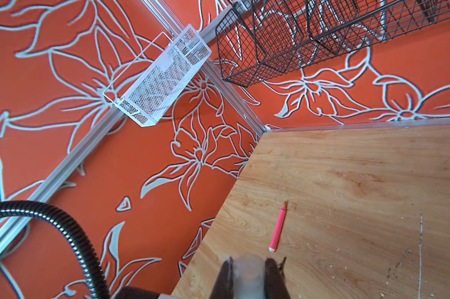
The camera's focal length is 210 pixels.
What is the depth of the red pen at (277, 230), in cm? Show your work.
Physical span ~ 12.3 cm
Edge pixels: (272, 251), (285, 201)
Apparent span = sqrt((285 - 272)**2 + (251 - 201)**2) = 52 px
Depth = focal length * physical span / apparent span = 210 * 12.3 / 52 = 49.7 cm
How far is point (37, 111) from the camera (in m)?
0.483
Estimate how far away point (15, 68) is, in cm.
46.0
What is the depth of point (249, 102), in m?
0.799
